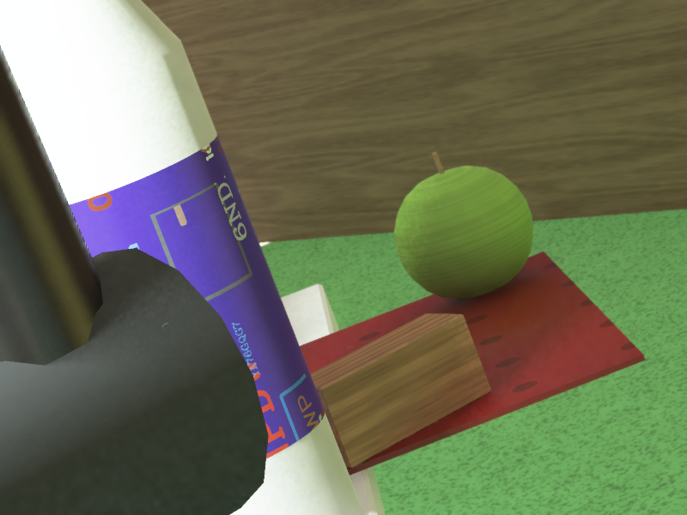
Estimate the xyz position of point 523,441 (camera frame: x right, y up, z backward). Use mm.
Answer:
(243, -249, -3705)

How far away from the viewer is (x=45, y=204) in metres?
0.77

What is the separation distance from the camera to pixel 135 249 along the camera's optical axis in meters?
0.80

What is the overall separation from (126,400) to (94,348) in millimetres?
18

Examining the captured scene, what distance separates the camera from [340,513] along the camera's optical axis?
99.5 cm

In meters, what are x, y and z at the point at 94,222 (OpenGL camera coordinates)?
(-0.087, 0.012, -0.956)

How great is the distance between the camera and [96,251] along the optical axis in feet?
3.15

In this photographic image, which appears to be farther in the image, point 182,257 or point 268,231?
point 268,231

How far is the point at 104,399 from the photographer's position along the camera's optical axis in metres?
0.76

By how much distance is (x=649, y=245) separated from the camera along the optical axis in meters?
4.51

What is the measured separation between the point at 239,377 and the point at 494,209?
1.534 feet

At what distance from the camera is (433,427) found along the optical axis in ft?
3.54

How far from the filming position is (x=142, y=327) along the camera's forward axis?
0.78 meters

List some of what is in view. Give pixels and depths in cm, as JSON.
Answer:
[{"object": "block", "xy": [400, 384], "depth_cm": 107.6}]

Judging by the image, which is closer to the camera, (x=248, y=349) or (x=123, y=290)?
(x=123, y=290)

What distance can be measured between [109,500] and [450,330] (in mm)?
350

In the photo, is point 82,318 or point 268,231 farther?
point 268,231
